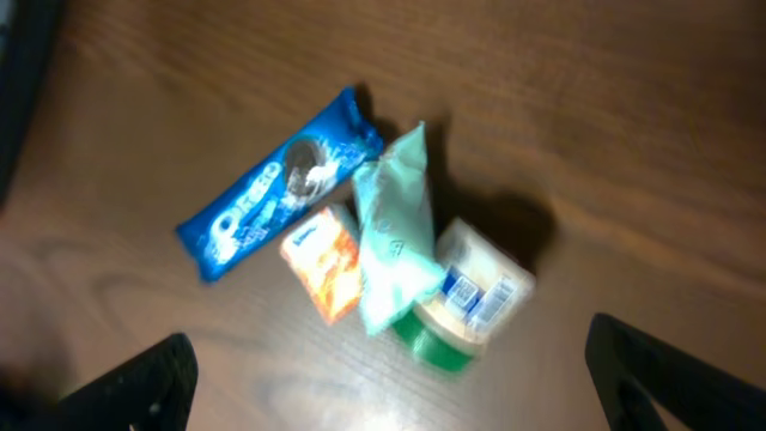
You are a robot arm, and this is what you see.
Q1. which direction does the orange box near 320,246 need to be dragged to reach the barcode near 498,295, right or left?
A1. Right

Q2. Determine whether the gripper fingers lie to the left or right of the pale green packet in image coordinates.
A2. Left

